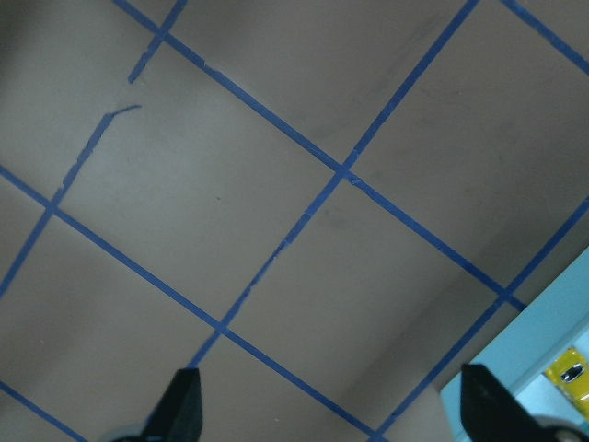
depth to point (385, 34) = 0.449 m
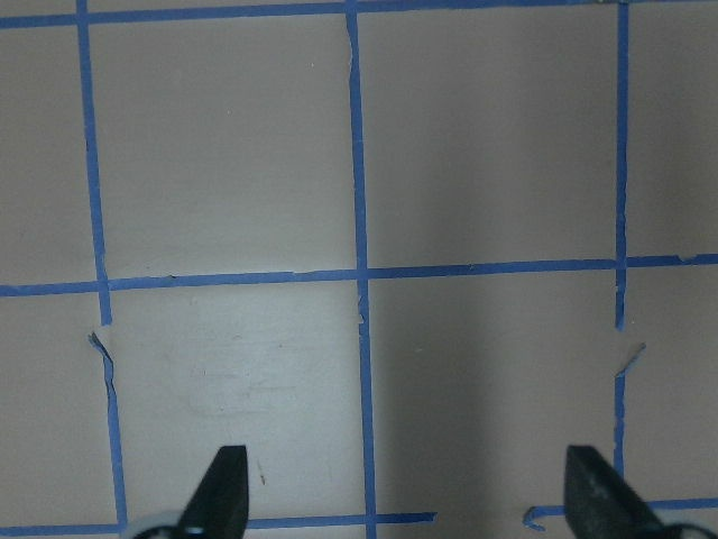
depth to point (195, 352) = 0.488 m
